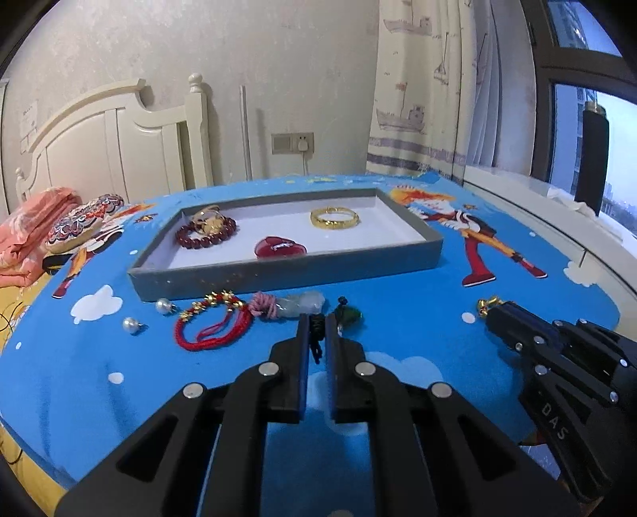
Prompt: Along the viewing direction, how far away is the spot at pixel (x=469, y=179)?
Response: 18.4in

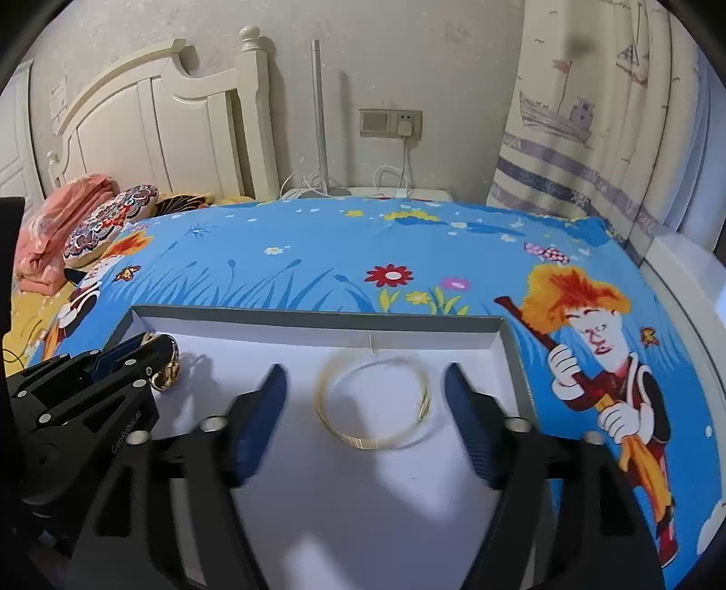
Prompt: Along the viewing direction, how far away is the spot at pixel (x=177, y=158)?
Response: 28.3in

